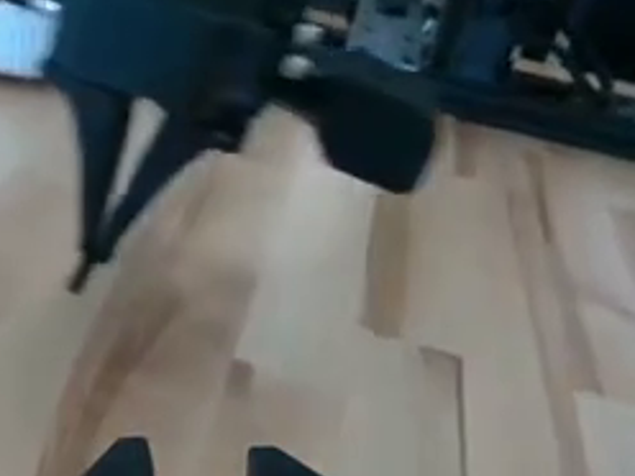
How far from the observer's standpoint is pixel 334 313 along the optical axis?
35.8cm

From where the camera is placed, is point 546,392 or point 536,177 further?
point 536,177

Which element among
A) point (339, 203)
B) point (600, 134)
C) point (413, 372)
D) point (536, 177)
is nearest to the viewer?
point (413, 372)

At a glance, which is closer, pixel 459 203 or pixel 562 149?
pixel 459 203

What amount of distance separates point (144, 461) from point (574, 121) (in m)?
0.541

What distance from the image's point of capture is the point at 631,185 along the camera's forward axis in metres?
0.560

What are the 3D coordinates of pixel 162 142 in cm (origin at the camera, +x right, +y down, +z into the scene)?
(-5.2, -3.2, 27.5)

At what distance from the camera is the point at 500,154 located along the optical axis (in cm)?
55.3

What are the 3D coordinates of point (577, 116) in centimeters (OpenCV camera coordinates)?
(16.2, -7.6, 59.5)

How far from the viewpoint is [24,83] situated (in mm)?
478

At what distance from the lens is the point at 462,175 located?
512 millimetres

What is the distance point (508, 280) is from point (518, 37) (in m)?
0.226

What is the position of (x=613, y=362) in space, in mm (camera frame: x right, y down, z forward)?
(122, 54, 380)

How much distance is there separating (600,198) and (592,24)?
0.445m

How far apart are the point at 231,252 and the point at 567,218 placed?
209mm

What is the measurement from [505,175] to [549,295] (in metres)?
0.130

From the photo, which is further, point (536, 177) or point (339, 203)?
point (536, 177)

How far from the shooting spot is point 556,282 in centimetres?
42.9

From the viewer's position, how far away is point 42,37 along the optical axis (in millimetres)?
455

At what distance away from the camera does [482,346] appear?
36.6 cm

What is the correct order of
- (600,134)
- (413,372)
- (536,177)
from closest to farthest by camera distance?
(413,372), (536,177), (600,134)

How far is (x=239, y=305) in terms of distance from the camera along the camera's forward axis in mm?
343

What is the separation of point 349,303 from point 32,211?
0.484ft
